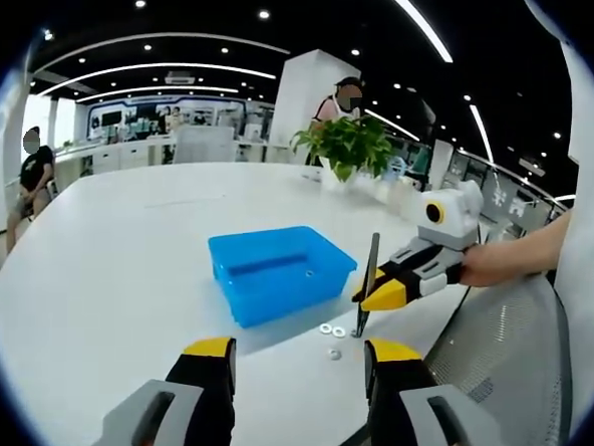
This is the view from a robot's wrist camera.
Prompt: Can you tell if the container at x=281, y=267 is closer to the camera than the potted plant at x=347, y=148?
Response: yes

Prompt: Please tell me the depth of the spot at pixel x=187, y=159 as seen from the camera. In millimeters, please.
Response: 1436 millimeters

Prompt: distance from camera to the spot at pixel x=230, y=102? In millimeters, please.
Response: 3974 millimeters

